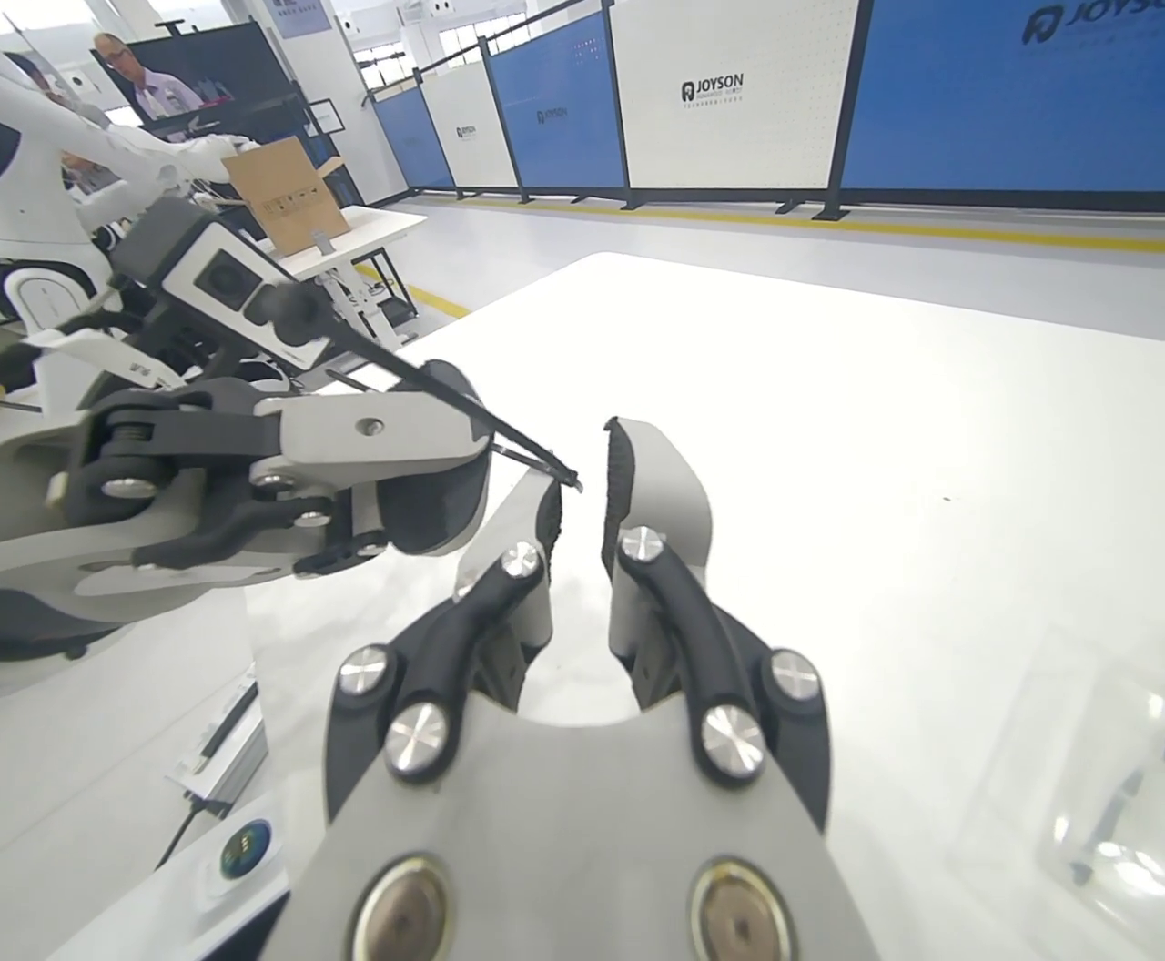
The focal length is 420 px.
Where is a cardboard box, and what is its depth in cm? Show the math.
Location: (285, 197)
Opposite edges: (253, 213), (320, 176)
Apparent span = sqrt((320 - 253)^2 + (213 - 176)^2) = 77 px
Physical span: about 23.0 cm
Depth = focal length * physical span / apparent span = 420 * 23.0 / 77 = 125.5 cm
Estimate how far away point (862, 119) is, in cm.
177.2
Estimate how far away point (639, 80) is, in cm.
238.1
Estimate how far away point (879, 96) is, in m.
1.683
